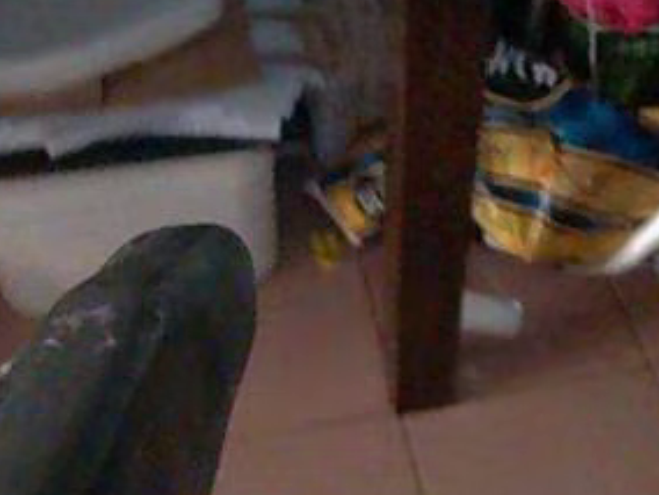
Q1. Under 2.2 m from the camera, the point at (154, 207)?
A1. Yes

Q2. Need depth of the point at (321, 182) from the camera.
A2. 1.045 m

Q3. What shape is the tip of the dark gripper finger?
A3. Its tip is rounded.

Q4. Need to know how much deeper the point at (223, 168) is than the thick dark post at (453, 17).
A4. 0.314 m

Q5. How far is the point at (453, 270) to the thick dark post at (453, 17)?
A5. 0.247 m

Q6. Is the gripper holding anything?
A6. No, the gripper doesn't appear to be holding anything.

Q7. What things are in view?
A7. Dark post, white bin, yellow and blue bags, small white object, tiled floor, dark gripper finger

